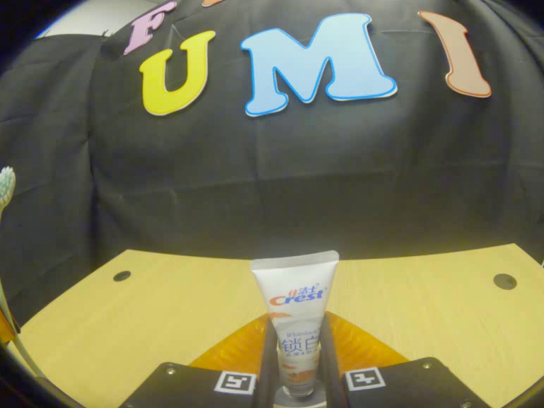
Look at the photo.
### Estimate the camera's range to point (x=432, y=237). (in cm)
42.4 centimeters

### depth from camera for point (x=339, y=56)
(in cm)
39.7 centimeters

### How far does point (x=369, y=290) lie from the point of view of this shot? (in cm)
31.9 centimeters

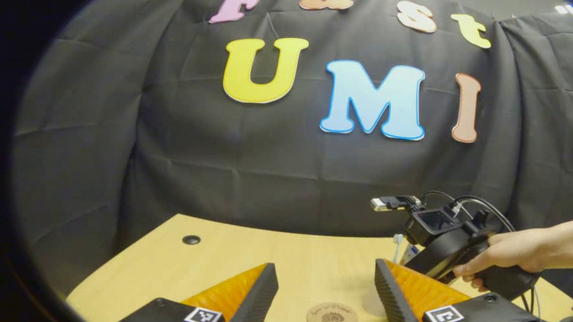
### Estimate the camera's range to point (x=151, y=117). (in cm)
86.6 centimeters

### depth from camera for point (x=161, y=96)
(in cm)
86.0 centimeters

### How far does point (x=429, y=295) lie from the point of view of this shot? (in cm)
7.0 centimeters

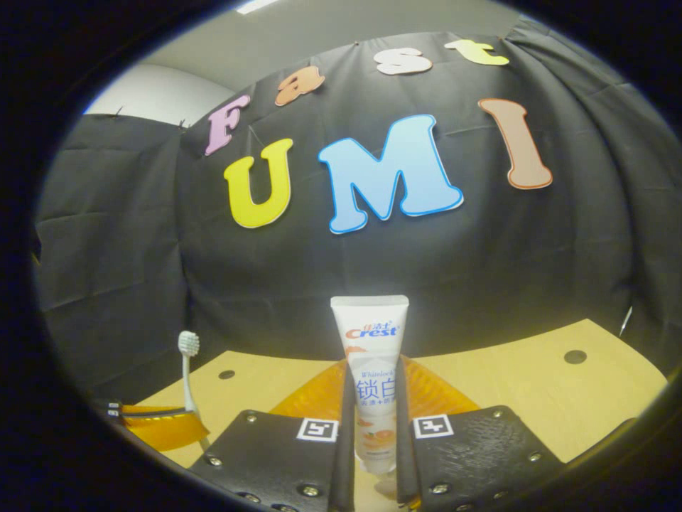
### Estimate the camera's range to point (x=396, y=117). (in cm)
52.7 centimeters

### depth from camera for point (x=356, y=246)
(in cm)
58.8 centimeters

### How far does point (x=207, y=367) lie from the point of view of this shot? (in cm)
53.5 centimeters

